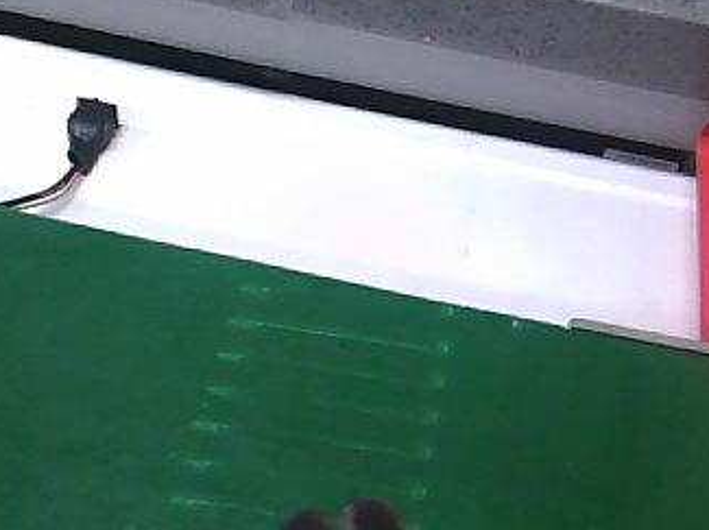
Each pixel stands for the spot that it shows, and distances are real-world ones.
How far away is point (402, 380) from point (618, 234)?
0.646 ft

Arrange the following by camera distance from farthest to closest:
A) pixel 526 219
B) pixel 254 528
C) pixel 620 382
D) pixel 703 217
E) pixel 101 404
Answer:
pixel 526 219, pixel 703 217, pixel 620 382, pixel 101 404, pixel 254 528

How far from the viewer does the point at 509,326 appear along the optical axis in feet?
1.29

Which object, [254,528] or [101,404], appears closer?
[254,528]

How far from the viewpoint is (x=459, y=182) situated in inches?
21.29

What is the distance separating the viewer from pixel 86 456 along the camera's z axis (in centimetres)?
34.3

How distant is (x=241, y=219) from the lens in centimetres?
51.0

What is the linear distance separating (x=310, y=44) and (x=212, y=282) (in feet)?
0.66

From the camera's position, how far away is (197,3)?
21.27 inches

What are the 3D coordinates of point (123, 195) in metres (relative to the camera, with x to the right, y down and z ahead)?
(-0.111, -0.033, 0.513)

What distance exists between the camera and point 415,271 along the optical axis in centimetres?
49.8

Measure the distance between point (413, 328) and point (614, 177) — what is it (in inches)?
8.23

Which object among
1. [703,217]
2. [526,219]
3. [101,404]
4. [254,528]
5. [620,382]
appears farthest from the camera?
[526,219]

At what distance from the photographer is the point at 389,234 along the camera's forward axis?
1.682 feet

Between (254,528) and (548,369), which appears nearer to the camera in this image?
(254,528)

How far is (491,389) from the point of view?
1.230ft

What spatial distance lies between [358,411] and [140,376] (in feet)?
0.25

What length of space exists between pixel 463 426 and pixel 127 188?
0.23 m

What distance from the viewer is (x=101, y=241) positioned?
0.40 m

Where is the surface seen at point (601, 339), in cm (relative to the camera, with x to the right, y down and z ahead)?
(9.0, 2.7, 39.3)

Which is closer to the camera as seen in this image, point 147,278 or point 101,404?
point 101,404

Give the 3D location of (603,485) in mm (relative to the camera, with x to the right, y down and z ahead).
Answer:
(82, 73, 355)
